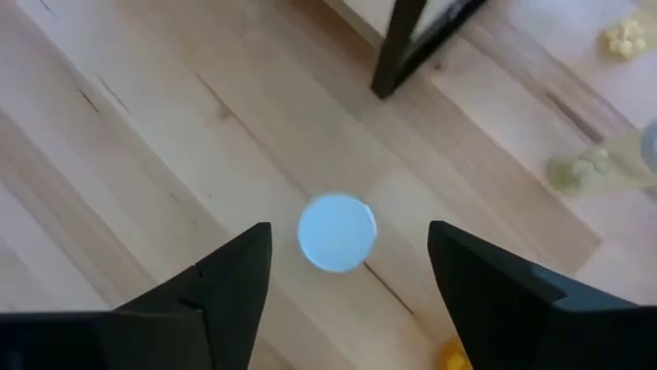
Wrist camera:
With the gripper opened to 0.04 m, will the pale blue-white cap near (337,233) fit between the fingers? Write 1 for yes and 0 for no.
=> 1
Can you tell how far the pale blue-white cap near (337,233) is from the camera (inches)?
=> ~4.5 in
